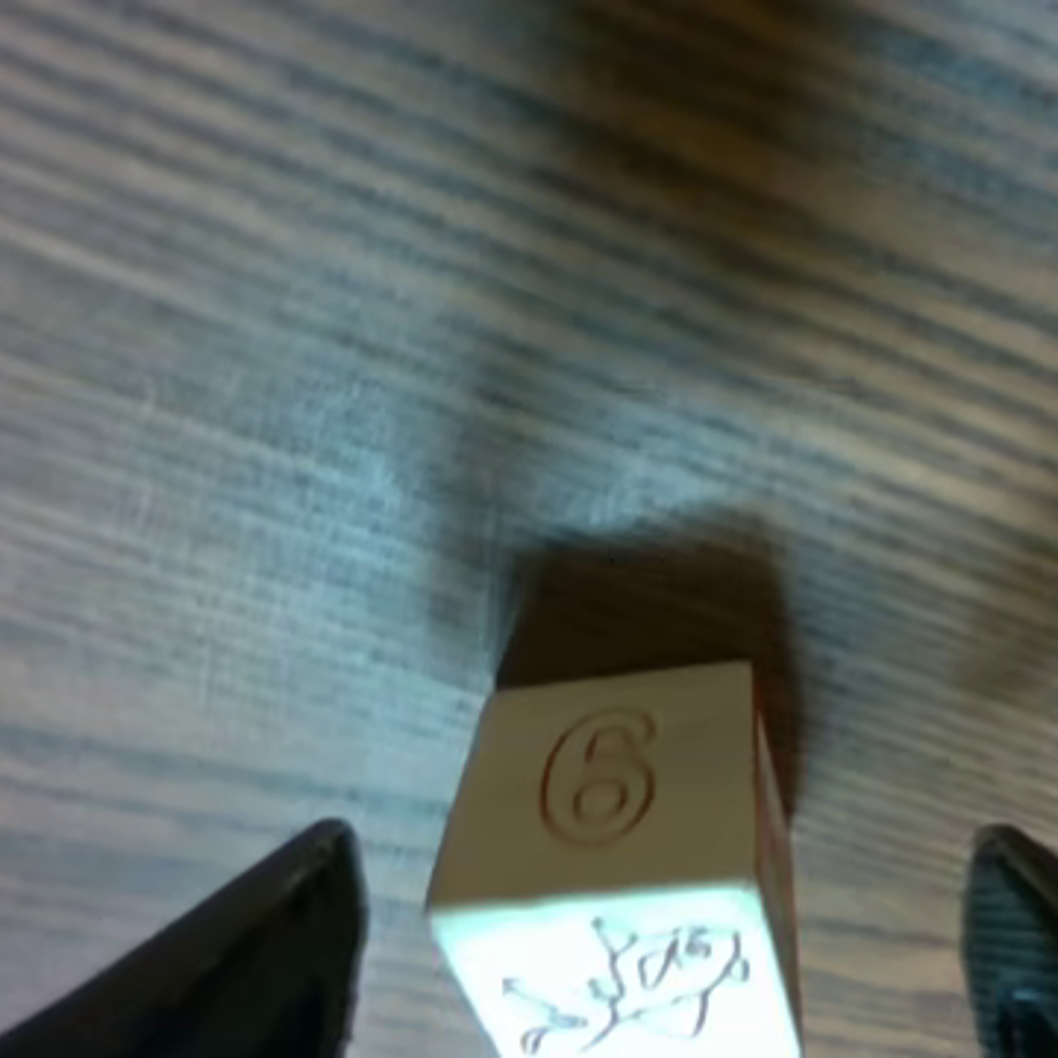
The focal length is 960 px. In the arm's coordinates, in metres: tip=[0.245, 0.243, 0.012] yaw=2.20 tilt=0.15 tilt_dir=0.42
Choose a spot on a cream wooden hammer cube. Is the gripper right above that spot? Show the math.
Cream wooden hammer cube: at (612, 877)
Spot straight below the gripper: (656, 875)
Error right in the image ≈ -0.004 m
Error up in the image ≈ 0.010 m
Image right, in the arm's axes = (cos(yaw), sin(yaw)) = (cos(2.20), sin(2.20)) = (-0.589, 0.808)
Image up, in the arm's axes = (-sin(yaw), cos(yaw)) = (-0.808, -0.589)
Move = error right * image right + error up * image up = -0.004 * (-0.589, 0.808) + 0.010 * (-0.808, -0.589) = (-0.006, -0.009) m
Goal = tip + move = (0.245, 0.243) + (-0.006, -0.009) = (0.239, 0.234) m
Length of the move = sqrt((-0.006)^2 + (-0.009)^2) = 0.011 m
Lined up (within 0.02 m)? 0.011 < 0.02, so yes
